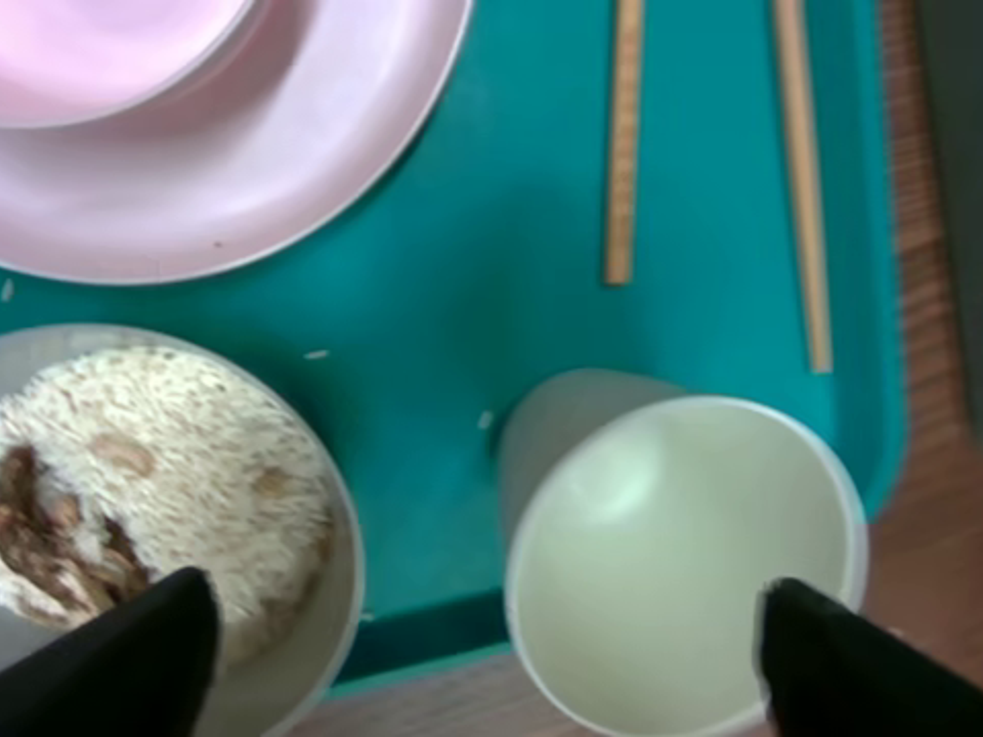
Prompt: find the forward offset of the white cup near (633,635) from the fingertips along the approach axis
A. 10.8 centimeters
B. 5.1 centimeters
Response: B

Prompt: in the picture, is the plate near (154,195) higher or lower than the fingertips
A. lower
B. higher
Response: B

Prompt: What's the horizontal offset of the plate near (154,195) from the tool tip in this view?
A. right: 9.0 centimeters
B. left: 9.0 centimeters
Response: B

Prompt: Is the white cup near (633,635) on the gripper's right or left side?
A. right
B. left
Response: A

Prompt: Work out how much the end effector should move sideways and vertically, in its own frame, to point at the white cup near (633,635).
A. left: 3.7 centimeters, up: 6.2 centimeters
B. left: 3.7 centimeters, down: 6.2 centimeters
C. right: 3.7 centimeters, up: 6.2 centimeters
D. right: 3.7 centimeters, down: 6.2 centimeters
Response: D

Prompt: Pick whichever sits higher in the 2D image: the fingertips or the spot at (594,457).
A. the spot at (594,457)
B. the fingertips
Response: A

